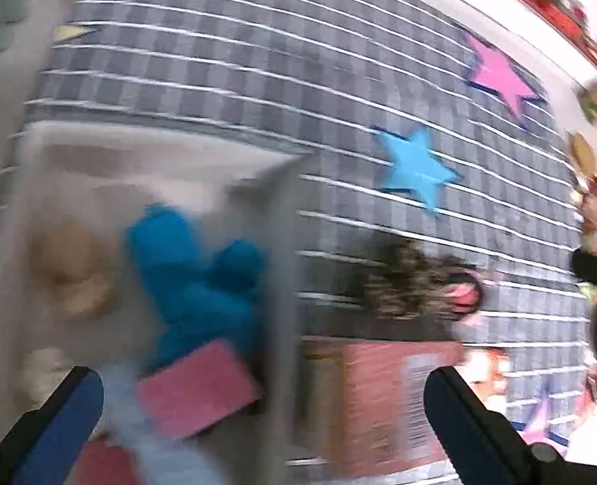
The scene depth at point (463, 15) is 1530 mm.
Out of point (157, 143) and point (387, 362), the one further from the camera is point (157, 143).
In camera coordinates, point (261, 3) has a depth of 422 mm.
In camera coordinates, point (481, 169) has a depth of 480 mm.
Point (325, 172) is at a depth of 390 mm.
From the viewpoint of this photo, point (488, 262) is 444 mm away.
